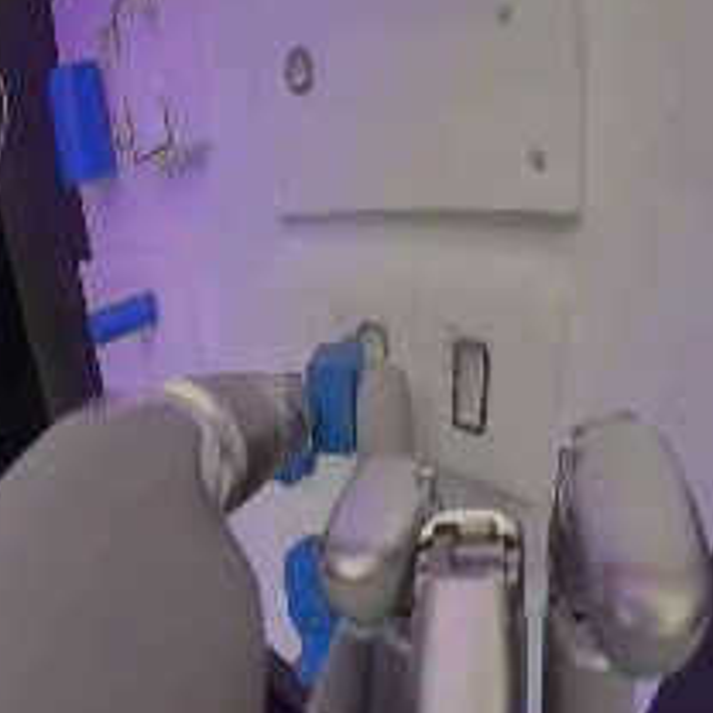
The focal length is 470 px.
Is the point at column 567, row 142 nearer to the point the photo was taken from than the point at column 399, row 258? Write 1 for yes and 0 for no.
1

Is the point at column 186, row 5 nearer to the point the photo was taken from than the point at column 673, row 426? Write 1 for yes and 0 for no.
0

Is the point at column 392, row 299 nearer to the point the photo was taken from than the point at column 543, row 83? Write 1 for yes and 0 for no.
0

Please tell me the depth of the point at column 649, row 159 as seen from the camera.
About 10.2 cm from the camera.

